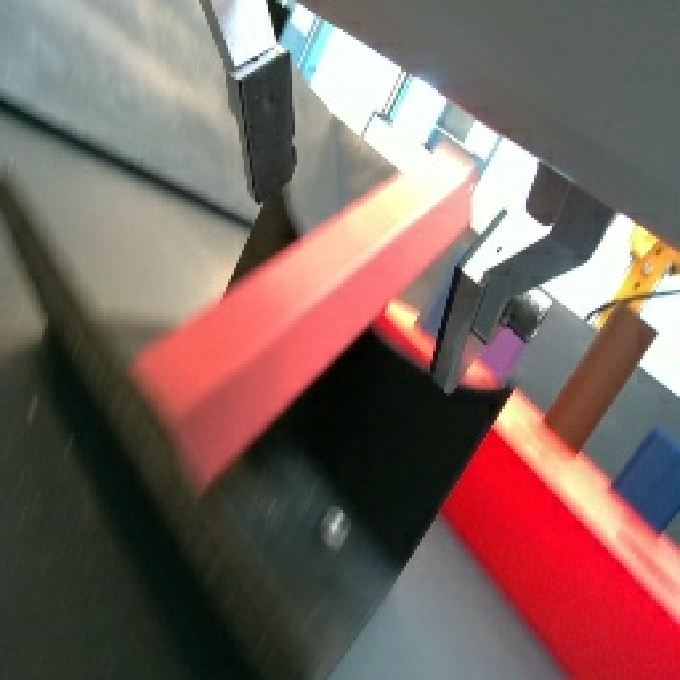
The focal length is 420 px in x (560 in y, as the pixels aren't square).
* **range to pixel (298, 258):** 12.8 centimetres
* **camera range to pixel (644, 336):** 32.6 centimetres
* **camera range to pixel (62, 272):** 9.3 centimetres
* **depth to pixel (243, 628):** 9.3 centimetres
